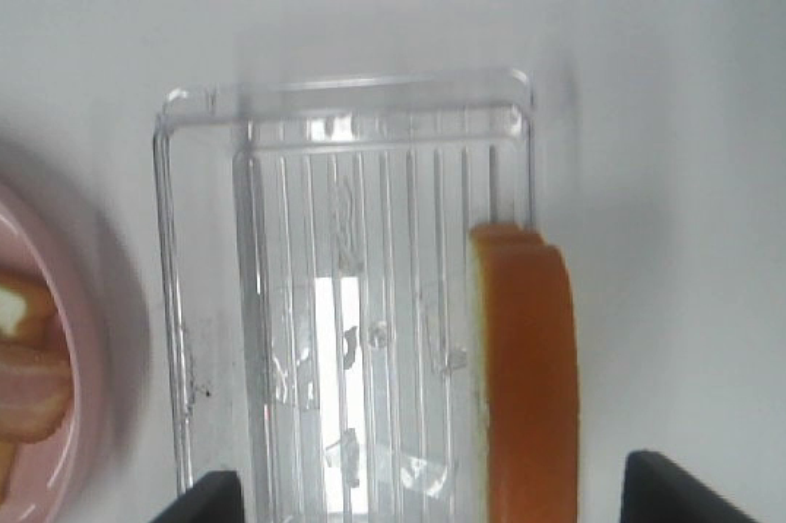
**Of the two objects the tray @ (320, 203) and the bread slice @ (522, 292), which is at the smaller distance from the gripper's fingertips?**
the bread slice

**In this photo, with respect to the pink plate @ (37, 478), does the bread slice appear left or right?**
right

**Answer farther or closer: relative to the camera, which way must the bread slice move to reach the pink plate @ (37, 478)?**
farther

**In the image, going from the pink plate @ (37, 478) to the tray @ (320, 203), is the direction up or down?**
up

